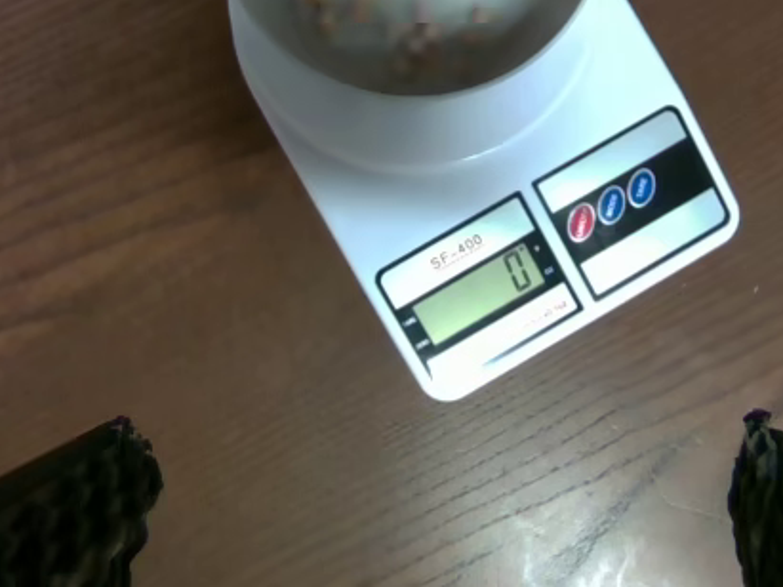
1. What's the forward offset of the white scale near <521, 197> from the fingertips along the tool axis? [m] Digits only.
0.162
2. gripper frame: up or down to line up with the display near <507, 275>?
down
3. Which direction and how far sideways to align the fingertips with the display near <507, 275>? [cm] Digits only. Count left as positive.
-2.5
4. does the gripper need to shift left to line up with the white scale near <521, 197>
No
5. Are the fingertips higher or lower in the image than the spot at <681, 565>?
Higher
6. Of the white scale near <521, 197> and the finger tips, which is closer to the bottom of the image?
The finger tips
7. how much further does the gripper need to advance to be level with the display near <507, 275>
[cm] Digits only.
14.9
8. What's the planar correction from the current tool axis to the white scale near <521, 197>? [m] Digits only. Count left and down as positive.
-0.031, 0.021
